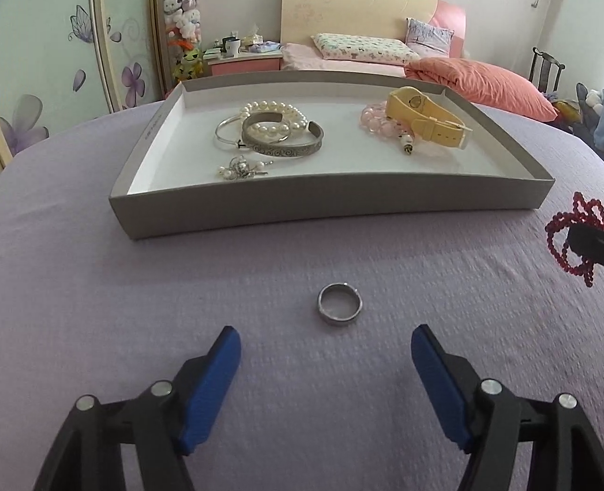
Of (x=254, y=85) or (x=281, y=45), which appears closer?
(x=254, y=85)

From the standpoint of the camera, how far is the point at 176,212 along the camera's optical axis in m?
0.149

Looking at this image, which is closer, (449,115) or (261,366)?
(261,366)

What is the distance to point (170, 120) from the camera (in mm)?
238

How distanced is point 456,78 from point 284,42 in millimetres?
1283

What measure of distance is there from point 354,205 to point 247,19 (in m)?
2.102

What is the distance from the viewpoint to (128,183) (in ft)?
0.517

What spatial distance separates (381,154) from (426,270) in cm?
11.5

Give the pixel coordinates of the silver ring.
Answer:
(339, 310)

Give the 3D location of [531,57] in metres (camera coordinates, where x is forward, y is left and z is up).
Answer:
(1.779, -2.315, 2.032)

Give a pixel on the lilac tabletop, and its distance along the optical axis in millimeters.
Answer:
[93, 303], 131 millimeters

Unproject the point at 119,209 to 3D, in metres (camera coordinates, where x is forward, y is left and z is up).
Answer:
(0.139, 0.104, 0.021)

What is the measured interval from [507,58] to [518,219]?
3.051 m

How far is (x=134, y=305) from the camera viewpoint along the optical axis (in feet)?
0.432

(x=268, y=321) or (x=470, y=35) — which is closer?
(x=268, y=321)

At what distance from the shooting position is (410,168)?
21.2 centimetres

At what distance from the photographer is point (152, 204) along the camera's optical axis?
5.56 inches

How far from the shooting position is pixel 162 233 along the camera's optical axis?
15.8 centimetres

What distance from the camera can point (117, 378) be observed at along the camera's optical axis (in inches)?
4.16
